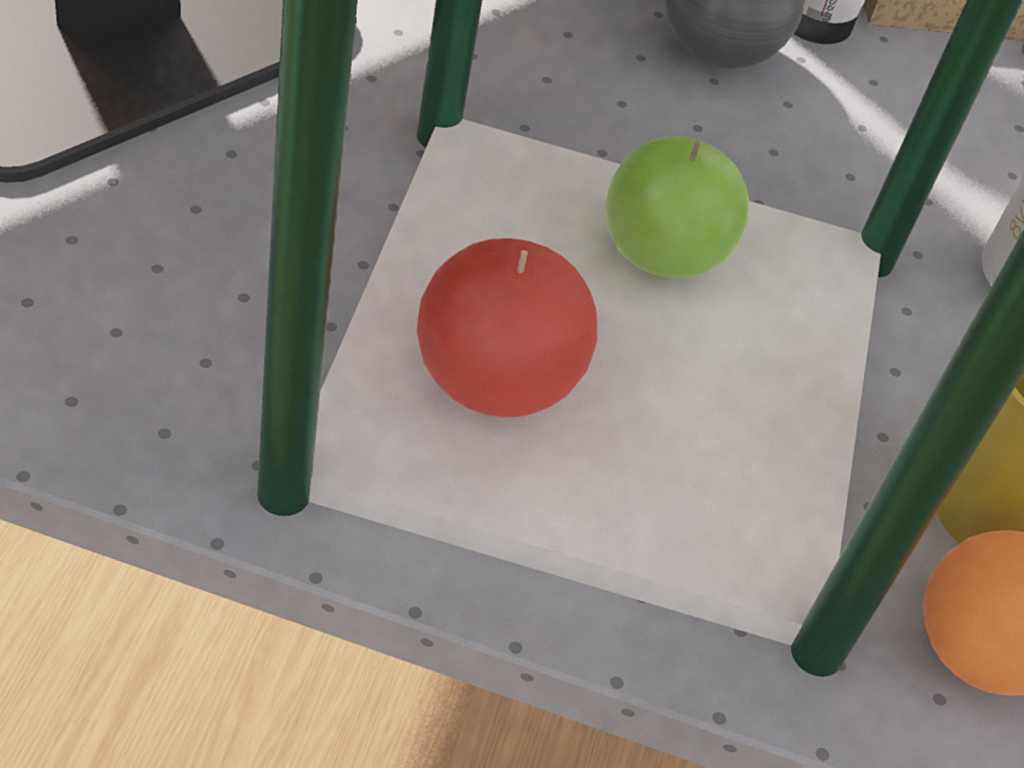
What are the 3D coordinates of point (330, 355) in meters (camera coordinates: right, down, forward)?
(-0.078, -0.012, 0.693)

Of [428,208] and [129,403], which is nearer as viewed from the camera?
[129,403]

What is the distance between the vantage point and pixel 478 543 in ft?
2.086

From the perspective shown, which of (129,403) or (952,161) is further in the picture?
(952,161)

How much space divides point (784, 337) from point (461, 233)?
0.153m

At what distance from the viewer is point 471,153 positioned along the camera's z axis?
0.764 metres

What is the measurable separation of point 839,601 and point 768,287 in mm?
192

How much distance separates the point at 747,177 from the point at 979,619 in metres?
0.288

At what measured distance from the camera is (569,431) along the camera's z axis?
66.6 cm

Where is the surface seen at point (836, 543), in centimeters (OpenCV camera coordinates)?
(13.2, 6.5, 65.1)

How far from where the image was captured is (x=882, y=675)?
2.076 feet

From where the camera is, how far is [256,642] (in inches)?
55.74

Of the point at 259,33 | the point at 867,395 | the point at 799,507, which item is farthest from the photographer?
the point at 259,33

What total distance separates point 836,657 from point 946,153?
0.241 m

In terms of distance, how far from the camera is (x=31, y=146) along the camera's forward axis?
731 millimetres

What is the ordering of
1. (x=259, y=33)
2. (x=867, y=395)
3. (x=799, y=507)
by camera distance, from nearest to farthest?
(x=799, y=507), (x=867, y=395), (x=259, y=33)

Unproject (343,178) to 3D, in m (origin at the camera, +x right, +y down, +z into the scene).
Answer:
(-0.080, -0.098, 0.763)

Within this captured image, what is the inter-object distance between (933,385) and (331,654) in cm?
80.5

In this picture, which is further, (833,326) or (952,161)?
(952,161)

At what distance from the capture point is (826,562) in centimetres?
64.4

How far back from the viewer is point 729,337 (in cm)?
71.4

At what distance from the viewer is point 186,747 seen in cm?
134.4

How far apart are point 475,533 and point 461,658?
0.160 feet
